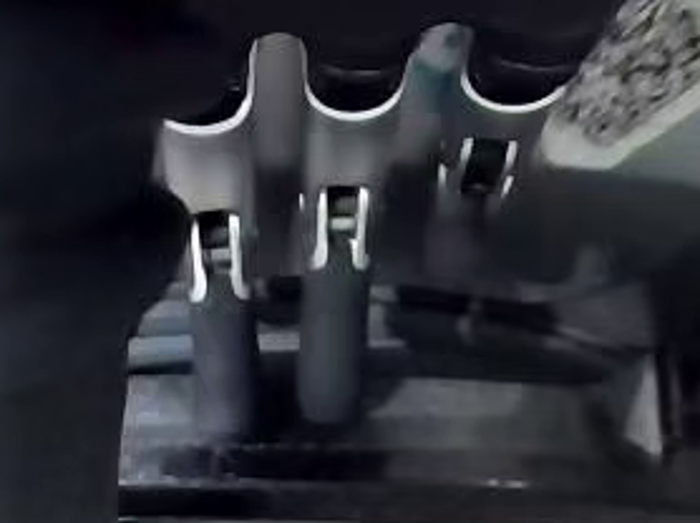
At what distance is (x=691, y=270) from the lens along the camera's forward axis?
203 mm

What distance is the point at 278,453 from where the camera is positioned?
11.2 centimetres

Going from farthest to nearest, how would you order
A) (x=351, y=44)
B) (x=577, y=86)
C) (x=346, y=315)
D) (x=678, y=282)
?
(x=678, y=282)
(x=577, y=86)
(x=346, y=315)
(x=351, y=44)

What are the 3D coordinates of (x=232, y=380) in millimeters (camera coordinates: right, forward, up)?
(-18, 113, -18)

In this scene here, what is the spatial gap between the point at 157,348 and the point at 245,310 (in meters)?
0.020

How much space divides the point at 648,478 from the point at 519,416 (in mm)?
23

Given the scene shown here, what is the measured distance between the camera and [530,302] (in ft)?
0.487

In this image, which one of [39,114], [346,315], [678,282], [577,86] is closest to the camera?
[39,114]

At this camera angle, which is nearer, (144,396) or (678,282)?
(144,396)

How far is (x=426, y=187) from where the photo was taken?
0.441 ft

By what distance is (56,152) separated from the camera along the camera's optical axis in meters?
0.051

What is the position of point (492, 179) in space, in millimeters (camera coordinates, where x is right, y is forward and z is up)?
(21, 122, 11)

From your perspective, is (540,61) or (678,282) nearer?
(540,61)

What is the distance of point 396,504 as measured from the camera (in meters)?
0.114

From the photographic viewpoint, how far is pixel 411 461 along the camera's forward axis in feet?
0.378

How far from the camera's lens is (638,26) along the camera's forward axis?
0.132 meters

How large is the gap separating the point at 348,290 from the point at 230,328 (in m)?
0.018

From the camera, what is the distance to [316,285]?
11.3 centimetres

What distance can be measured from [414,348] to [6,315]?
0.269 feet

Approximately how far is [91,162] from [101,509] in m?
0.036

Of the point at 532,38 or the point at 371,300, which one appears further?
the point at 371,300

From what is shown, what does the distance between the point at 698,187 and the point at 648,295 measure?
43 millimetres

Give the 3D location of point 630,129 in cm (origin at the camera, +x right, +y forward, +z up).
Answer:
(4.8, 14.6, 2.1)
